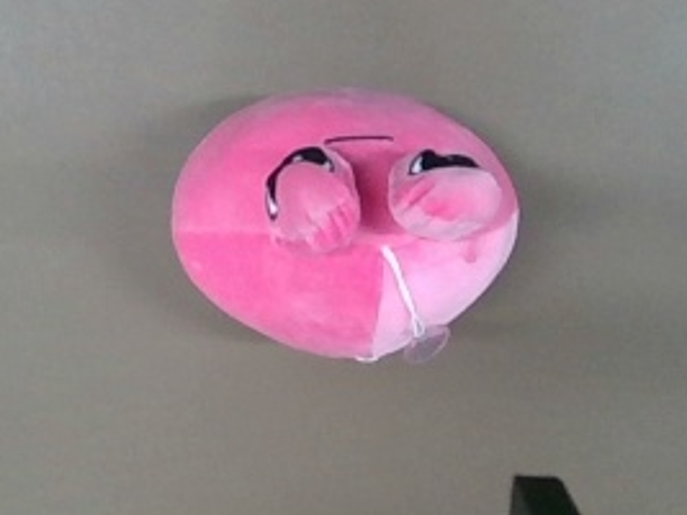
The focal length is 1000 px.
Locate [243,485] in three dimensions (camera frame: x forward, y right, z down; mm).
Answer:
(662, -66, 147)

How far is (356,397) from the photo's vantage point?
658 mm

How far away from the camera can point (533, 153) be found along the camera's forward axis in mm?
640

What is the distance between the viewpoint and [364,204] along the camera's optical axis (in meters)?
0.495

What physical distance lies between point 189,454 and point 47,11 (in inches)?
11.67

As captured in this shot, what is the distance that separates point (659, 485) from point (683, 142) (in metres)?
0.226

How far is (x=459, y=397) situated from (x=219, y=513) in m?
0.173

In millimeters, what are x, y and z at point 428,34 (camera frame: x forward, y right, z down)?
(621, 53, -140)

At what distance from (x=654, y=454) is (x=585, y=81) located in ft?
0.818

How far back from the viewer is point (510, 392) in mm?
667

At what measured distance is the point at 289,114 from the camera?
1.717 ft

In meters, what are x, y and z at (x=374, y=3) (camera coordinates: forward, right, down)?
(0.615, 0.019, -0.159)

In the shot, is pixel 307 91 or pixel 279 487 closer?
pixel 307 91

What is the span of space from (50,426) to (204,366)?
0.350ft

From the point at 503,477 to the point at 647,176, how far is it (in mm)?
217

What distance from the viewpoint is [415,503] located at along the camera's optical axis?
0.674 meters

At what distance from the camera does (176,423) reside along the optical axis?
651 millimetres

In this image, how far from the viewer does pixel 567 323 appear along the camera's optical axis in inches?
26.05

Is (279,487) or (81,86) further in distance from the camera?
(279,487)

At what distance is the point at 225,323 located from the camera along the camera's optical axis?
2.107 ft
